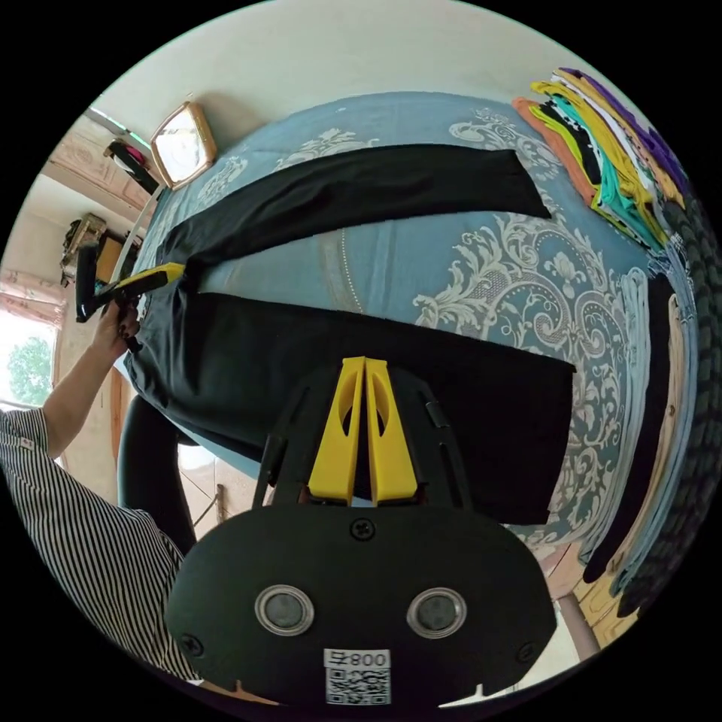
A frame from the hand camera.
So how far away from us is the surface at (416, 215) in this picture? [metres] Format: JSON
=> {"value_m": 0.246}
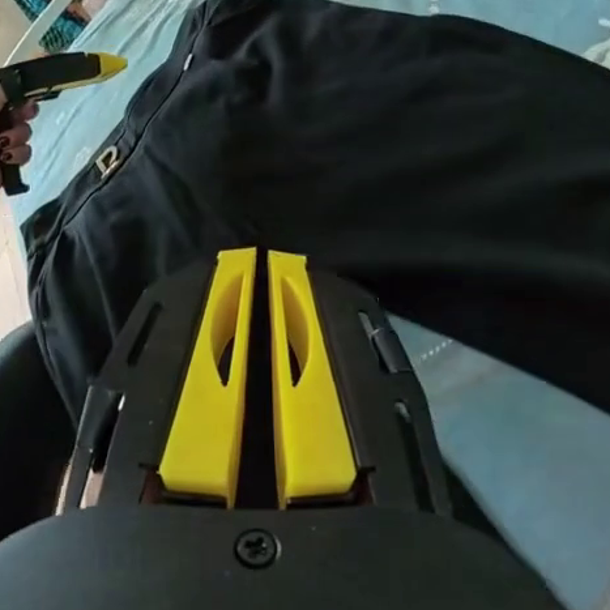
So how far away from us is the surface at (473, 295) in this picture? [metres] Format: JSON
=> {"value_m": 0.239}
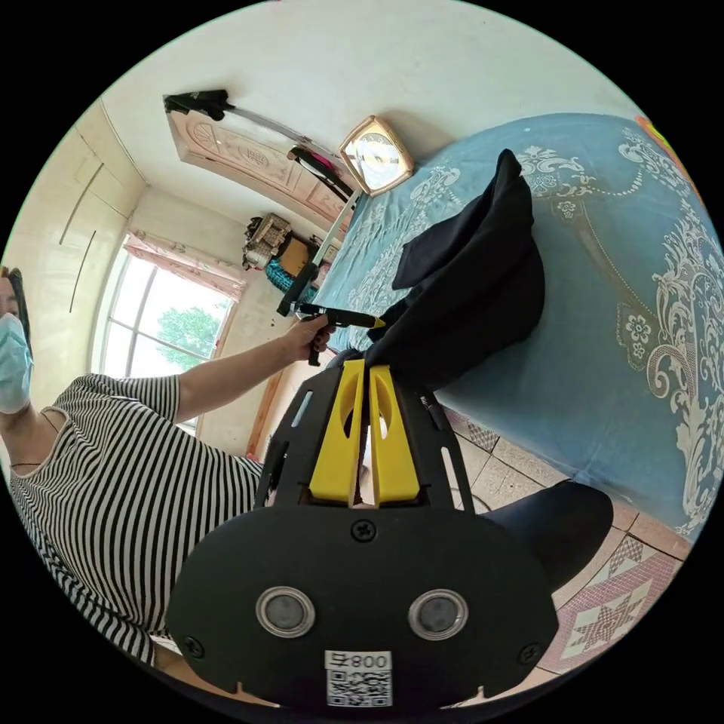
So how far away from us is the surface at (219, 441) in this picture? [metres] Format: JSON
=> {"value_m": 3.243}
